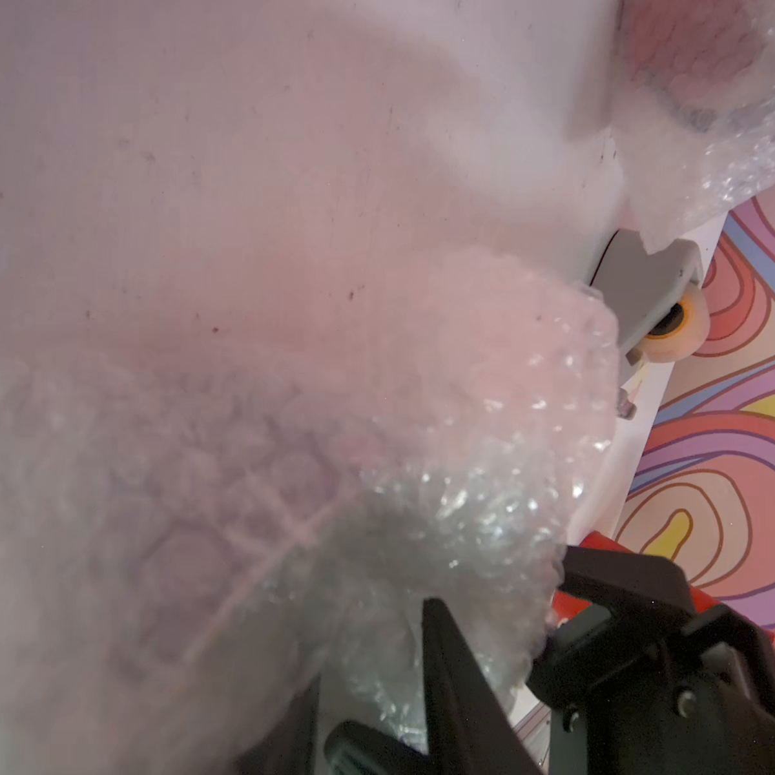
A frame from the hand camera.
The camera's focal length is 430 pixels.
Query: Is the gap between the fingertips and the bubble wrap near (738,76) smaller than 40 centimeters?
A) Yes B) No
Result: A
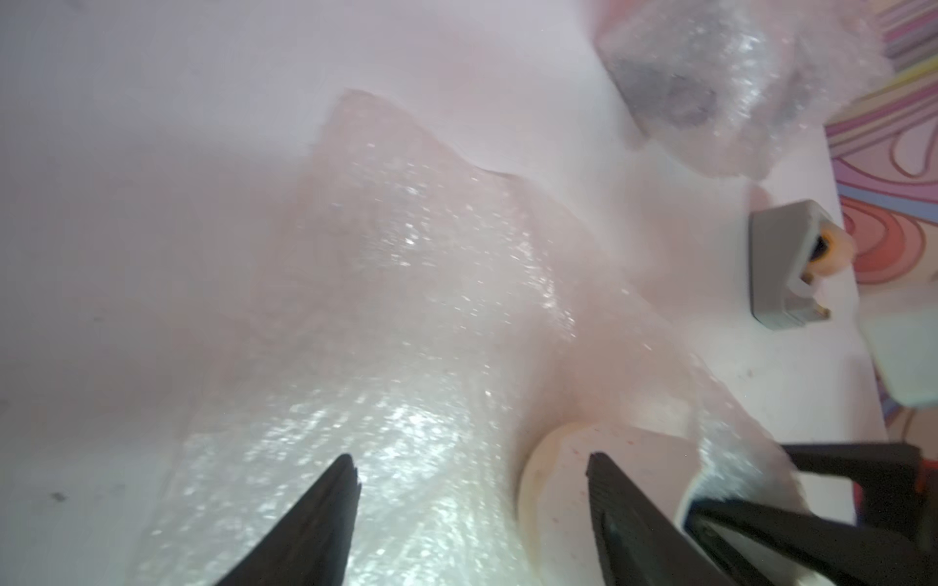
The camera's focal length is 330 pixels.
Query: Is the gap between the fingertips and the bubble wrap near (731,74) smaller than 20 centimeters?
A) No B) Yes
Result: A
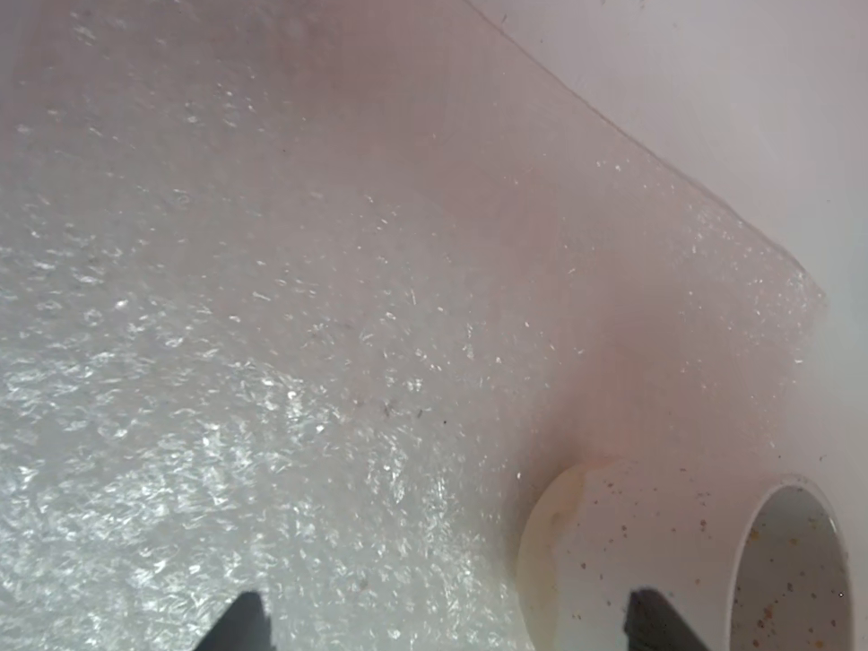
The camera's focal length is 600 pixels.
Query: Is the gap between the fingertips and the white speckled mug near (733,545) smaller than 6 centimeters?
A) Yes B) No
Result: B
